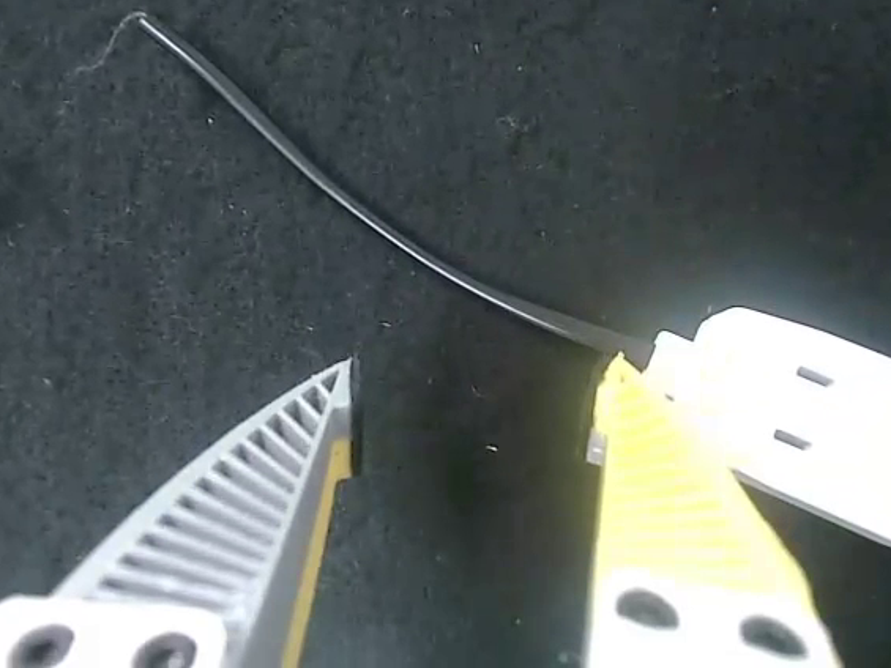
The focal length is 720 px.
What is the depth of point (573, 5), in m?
0.159
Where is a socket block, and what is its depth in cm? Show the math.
Location: (827, 426)
Endpoints: (783, 499), (846, 341)
Size in pixels = sqrt((846 - 783)^2 + (499 - 341)^2) = 170 px
Real size ≈ 2.9 cm
Depth = focal length * real size / size in pixels = 720 * 2.9 / 170 = 12.3 cm
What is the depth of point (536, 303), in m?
0.147
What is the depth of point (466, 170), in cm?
15.3
